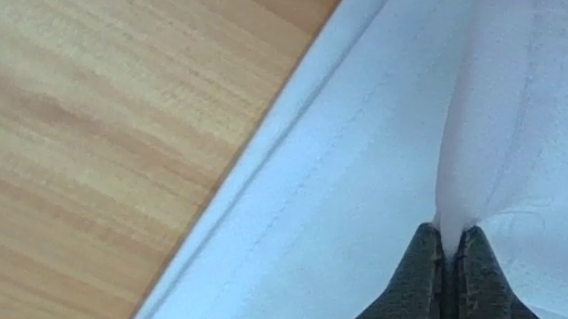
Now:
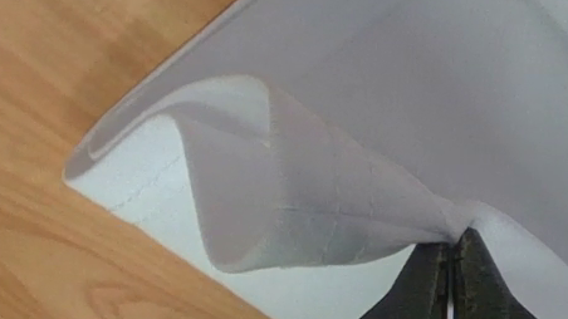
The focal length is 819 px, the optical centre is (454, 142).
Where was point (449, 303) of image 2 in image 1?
on the gripper
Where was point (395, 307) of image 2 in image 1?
on the gripper
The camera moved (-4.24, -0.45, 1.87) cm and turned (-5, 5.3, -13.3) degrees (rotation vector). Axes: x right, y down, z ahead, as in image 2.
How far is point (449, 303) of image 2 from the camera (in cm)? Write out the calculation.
Match in image 1: it moves with the camera, so can't triangulate
Estimated depth ~ 11.0 cm
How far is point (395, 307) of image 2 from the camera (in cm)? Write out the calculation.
Match in image 1: it moves with the camera, so can't triangulate
Estimated depth ~ 10.3 cm
